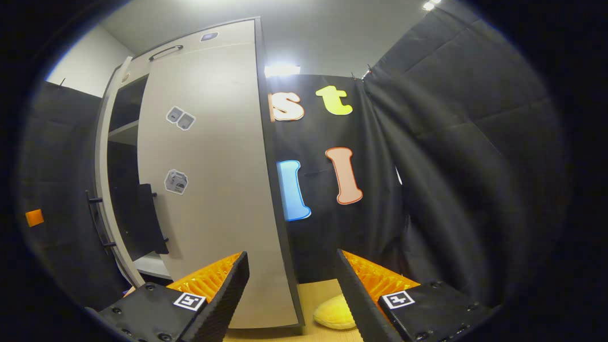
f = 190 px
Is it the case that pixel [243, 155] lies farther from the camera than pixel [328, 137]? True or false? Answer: False.
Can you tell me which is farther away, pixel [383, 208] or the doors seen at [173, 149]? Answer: pixel [383, 208]
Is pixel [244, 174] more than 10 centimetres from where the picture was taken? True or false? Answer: True.
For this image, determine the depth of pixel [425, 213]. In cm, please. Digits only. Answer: 69.5
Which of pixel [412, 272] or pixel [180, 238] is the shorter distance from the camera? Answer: pixel [180, 238]
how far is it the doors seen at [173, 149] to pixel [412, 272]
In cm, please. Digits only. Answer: 113.2
